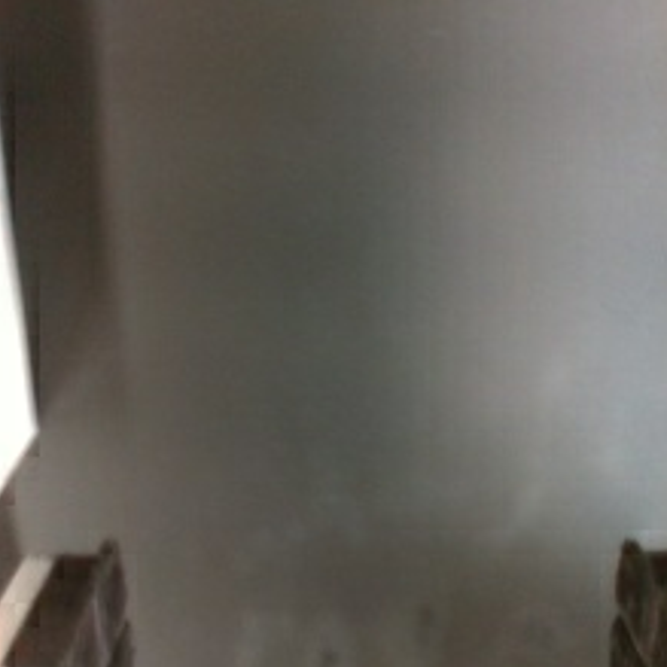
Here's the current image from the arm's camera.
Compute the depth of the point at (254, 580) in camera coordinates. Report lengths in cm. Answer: 17.9 centimeters.
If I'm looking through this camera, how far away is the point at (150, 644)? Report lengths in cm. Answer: 18.6 centimeters.
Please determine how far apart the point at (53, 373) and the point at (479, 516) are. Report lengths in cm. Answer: 14.9 centimeters.
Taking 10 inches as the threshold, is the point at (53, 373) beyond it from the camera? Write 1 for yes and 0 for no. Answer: 0
